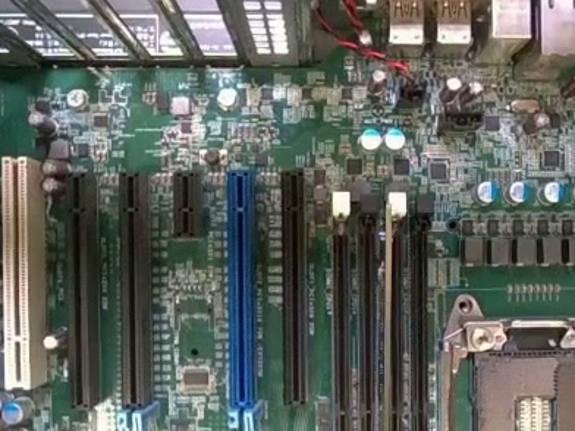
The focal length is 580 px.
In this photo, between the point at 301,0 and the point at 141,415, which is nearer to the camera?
the point at 301,0

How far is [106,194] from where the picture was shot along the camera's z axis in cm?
23.5

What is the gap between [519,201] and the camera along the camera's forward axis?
21.8 cm

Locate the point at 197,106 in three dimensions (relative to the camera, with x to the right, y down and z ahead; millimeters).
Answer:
(-35, -42, 237)

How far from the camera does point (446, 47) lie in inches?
8.75

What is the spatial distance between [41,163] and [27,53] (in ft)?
0.14

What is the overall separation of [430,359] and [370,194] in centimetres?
7.1

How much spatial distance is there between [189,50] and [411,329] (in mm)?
136

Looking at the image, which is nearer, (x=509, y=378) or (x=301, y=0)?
(x=301, y=0)

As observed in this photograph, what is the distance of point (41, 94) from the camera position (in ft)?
0.79

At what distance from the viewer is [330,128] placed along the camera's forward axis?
233 mm

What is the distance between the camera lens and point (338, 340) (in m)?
0.22

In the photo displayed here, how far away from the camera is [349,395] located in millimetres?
221

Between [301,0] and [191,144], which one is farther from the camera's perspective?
[191,144]

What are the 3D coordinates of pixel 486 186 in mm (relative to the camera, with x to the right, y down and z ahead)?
(76, -11, 218)

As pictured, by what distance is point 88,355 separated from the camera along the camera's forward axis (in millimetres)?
220

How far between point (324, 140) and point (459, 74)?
0.197 ft

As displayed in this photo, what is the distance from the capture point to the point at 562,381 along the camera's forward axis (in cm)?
21.7

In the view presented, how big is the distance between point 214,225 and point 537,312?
134 millimetres

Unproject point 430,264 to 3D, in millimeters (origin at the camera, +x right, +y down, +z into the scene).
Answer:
(57, 20, 226)

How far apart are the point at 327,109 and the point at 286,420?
12.4 cm
